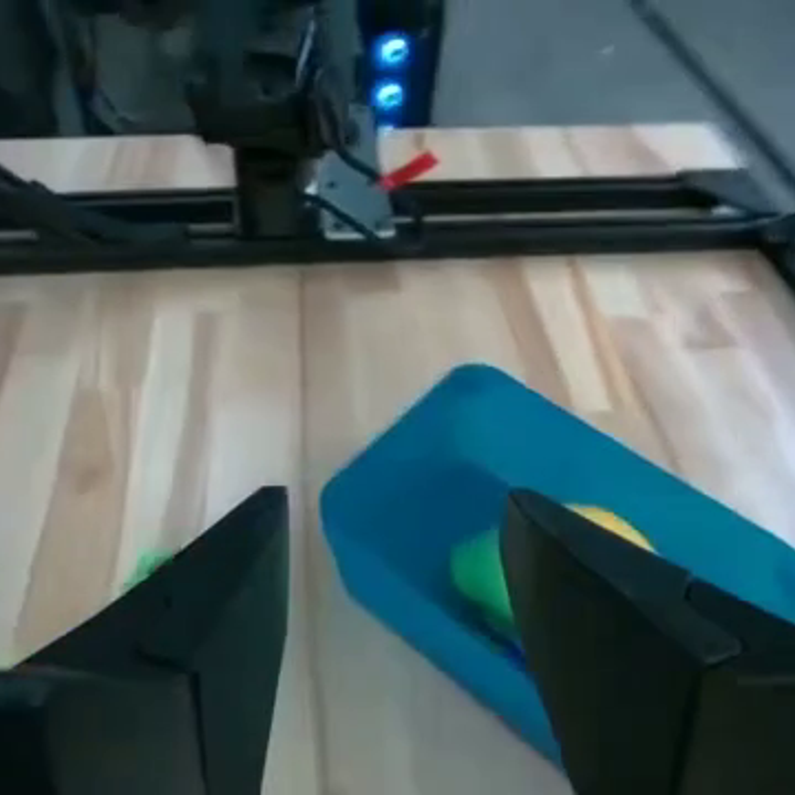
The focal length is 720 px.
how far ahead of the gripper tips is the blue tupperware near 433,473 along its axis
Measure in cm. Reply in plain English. 26.6 cm more.
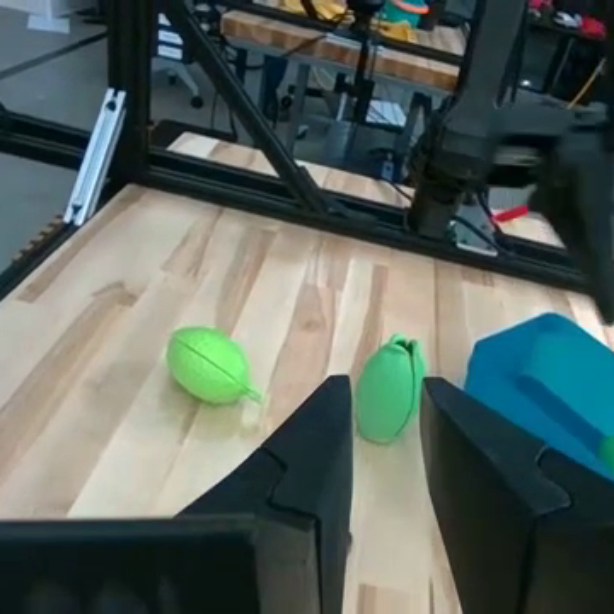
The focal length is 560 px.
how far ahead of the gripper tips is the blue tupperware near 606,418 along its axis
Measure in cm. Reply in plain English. 31.6 cm more.
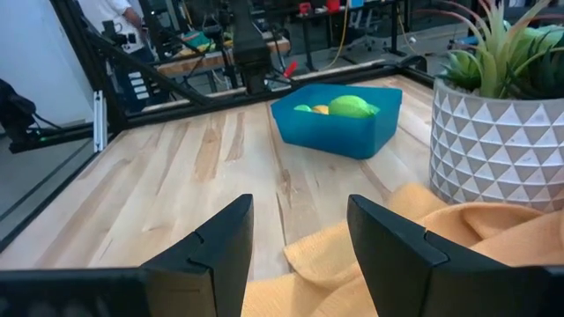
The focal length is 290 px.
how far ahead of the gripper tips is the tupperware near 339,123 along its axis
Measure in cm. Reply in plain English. 29.8 cm more.
